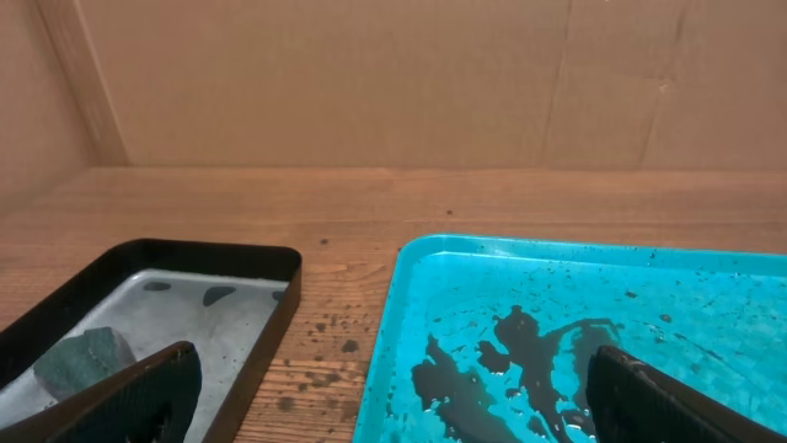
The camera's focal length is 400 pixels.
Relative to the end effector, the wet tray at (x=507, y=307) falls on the right.
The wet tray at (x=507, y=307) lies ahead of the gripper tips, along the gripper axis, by 20.3 centimeters.
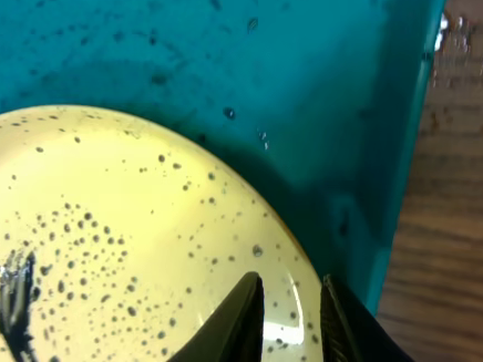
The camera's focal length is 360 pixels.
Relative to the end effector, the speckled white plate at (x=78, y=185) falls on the left.
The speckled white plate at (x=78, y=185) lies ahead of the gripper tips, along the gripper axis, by 5.0 centimeters.
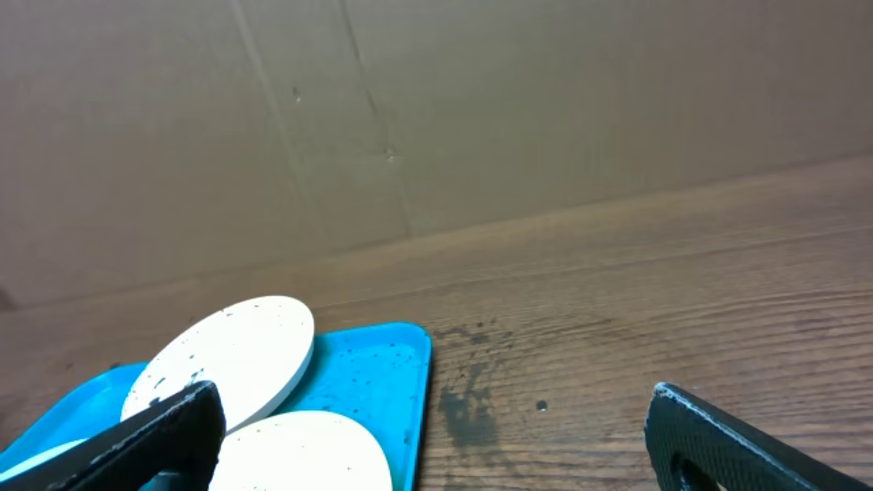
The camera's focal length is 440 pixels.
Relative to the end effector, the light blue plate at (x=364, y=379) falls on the left.
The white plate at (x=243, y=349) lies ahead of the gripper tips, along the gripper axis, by 30.1 centimeters.
